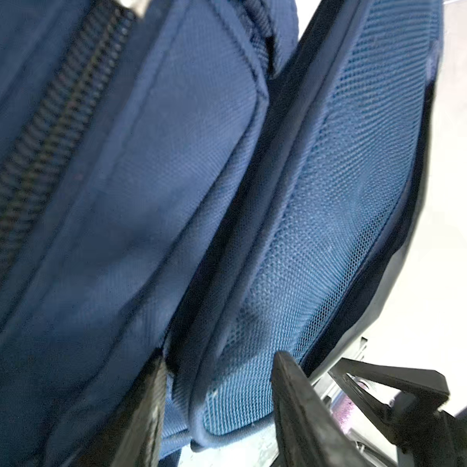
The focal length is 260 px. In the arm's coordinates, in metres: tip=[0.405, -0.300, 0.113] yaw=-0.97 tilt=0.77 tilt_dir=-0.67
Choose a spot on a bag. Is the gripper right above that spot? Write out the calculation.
Bag: at (55, 133)
Spot straight below the gripper: (217, 375)
Error right in the image ≈ -0.039 m
Error up in the image ≈ 0.076 m
Image right, in the arm's axes = (cos(yaw), sin(yaw)) = (cos(-0.97), sin(-0.97)) = (0.565, -0.825)
Image up, in the arm's axes = (-sin(yaw), cos(yaw)) = (0.825, 0.565)
Move = error right × image right + error up × image up = -0.039 × (0.565, -0.825) + 0.076 × (0.825, 0.565) = (0.041, 0.075) m
New position = tip + move = (0.405, -0.300) + (0.041, 0.075) = (0.446, -0.225) m
Distance to move = √(0.041² + 0.075²) = 0.085 m
Lined up (within 0.02 m)? 0.085 ≥ 0.02, so no
